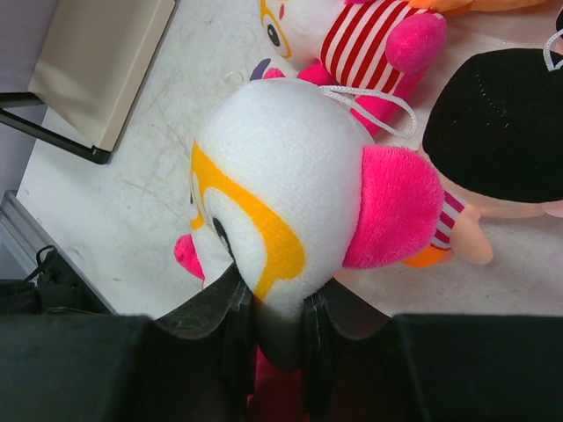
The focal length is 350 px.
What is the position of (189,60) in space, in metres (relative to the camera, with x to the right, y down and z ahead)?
(-0.119, -0.197, 0.453)

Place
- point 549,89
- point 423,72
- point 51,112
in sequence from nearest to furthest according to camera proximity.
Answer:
1. point 549,89
2. point 423,72
3. point 51,112

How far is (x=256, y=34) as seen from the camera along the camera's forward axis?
40.5cm

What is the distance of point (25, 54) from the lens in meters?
0.569

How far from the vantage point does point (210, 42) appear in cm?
43.8

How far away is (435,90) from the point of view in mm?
310

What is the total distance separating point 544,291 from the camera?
10.42 inches

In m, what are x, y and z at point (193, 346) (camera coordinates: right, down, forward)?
(-0.011, 0.017, 0.043)

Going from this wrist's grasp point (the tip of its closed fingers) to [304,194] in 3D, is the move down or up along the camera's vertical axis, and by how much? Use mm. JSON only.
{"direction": "up", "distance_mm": 23}

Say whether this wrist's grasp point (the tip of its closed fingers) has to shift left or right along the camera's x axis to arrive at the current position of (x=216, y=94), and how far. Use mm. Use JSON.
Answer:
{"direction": "left", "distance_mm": 75}

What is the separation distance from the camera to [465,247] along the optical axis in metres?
0.236

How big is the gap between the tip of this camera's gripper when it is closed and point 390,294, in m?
0.208

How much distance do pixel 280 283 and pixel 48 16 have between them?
0.691 meters

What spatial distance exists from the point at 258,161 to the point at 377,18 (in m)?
0.226

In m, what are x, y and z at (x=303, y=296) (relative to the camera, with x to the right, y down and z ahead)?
(0.006, 0.023, 0.093)

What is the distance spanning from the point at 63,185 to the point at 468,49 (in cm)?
60.1

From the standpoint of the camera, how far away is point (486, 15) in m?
0.293

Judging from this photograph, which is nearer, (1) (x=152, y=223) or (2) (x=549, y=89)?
(2) (x=549, y=89)

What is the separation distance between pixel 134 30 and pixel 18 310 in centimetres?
39.6

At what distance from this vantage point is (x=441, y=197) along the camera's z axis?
0.114 metres

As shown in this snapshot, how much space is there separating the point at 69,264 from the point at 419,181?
1.946 ft

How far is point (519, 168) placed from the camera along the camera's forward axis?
7.58 inches

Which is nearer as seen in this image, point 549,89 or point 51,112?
point 549,89

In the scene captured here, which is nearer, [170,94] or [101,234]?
[170,94]

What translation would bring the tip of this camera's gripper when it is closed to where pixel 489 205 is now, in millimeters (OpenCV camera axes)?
(139, -22, 74)

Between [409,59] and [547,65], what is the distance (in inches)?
3.19

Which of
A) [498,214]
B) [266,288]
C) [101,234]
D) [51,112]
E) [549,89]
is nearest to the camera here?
[266,288]
